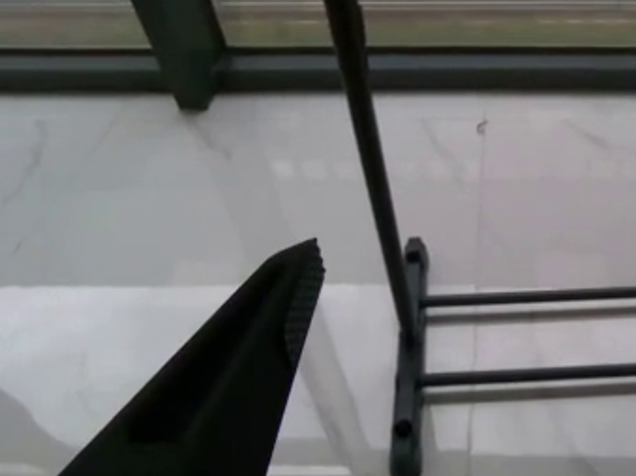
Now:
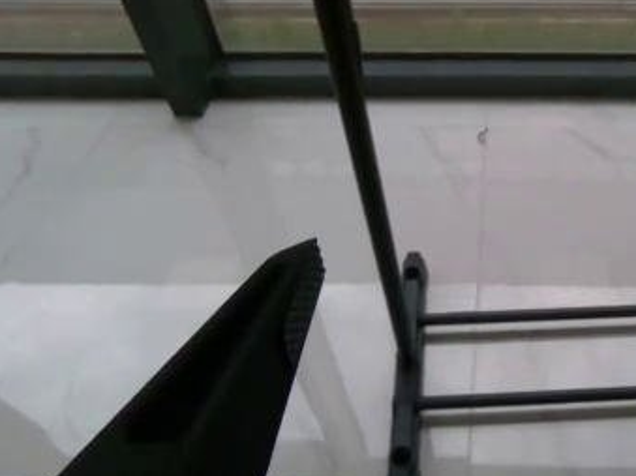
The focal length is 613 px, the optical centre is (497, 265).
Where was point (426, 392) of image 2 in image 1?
[428, 370]
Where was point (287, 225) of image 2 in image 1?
[290, 222]
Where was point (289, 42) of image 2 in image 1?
[292, 38]
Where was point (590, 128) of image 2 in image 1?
[587, 120]
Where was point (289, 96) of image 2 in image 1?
[292, 91]
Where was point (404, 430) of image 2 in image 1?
[407, 404]
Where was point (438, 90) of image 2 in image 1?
[438, 84]
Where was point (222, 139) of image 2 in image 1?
[226, 132]
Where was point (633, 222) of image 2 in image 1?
[629, 209]
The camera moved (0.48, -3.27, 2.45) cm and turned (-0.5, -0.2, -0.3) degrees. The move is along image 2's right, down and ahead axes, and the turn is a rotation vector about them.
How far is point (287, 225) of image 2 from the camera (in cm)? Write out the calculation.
In image 1: (290, 222)
Lens distortion: small
With the camera's turn undone = (290, 222) rotated by (0.5, 0.2, 0.3) degrees = (292, 216)
Disparity in y = 216 - 225 = -9 px, too small to triangulate
Estimated depth: about 107.5 cm
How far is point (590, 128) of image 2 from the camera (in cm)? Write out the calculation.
In image 1: (587, 120)
Lens distortion: small
With the camera's turn undone = (587, 120) rotated by (0.5, 0.2, 0.3) degrees = (590, 115)
Disparity in y = 115 - 128 = -13 px
Pixels from centre = 115 - 265 = -150 px
Depth = (focal length * move down - pixels from centre * move ahead) / disparity = (613 * (-3.27) - (-150) * 2.45) / (-13) = (-2004.51 - (-367.5)) / (-13) = -1637.01 / (-13) = 125.9 cm
